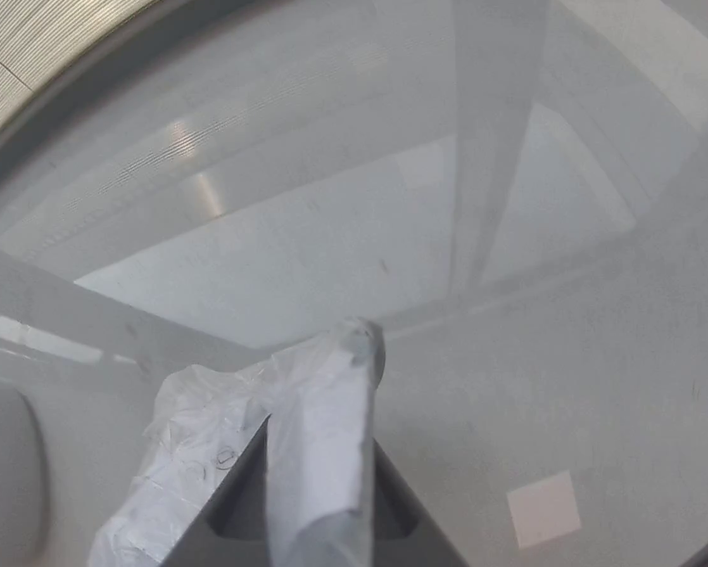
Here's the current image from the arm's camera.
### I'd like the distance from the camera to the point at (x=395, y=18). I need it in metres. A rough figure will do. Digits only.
0.25

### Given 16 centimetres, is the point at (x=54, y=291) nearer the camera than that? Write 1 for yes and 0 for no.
0

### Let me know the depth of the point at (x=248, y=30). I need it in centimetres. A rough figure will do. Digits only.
31

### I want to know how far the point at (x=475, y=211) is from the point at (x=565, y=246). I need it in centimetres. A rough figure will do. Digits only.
5

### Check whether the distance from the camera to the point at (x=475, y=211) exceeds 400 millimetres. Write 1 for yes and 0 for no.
0

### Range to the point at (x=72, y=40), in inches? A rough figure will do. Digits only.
12

